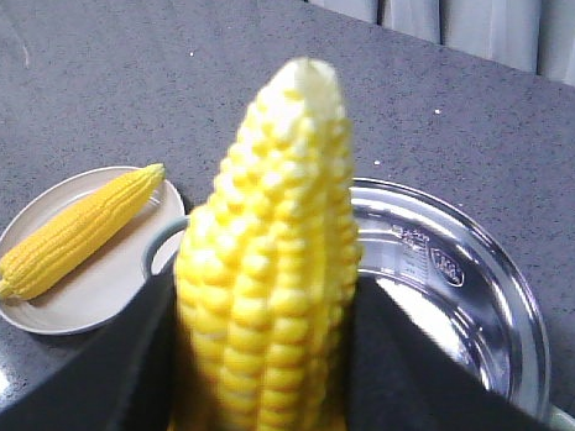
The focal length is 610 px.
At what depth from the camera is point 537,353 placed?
326mm

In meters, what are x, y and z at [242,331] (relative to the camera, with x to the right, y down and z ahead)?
(-0.007, 0.019, 0.103)

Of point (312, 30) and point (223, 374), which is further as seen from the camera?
point (312, 30)

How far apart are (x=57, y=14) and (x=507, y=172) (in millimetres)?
722

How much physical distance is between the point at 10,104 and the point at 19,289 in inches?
13.49

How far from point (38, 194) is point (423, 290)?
0.44 m

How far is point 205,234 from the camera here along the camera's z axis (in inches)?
4.22

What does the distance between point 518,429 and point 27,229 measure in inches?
24.22

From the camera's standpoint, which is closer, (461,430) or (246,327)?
(461,430)

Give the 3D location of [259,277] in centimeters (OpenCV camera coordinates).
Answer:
(-0.5, 1.0, 10.1)

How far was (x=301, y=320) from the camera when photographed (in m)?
0.10

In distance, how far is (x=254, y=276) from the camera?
0.331 ft

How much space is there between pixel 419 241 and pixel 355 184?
64mm

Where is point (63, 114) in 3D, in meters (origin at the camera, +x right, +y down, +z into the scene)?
(-0.282, -0.128, 0.758)

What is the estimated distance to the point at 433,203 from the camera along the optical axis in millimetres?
384

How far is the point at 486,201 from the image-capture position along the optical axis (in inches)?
22.57

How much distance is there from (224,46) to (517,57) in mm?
373

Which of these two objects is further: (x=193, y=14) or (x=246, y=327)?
(x=193, y=14)

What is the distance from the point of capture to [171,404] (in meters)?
0.11

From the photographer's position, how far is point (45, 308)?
566mm

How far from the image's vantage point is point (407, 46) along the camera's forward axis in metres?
0.75

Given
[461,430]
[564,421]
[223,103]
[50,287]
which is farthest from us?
[223,103]

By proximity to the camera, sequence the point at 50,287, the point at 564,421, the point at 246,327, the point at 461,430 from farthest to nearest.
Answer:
the point at 50,287, the point at 564,421, the point at 246,327, the point at 461,430
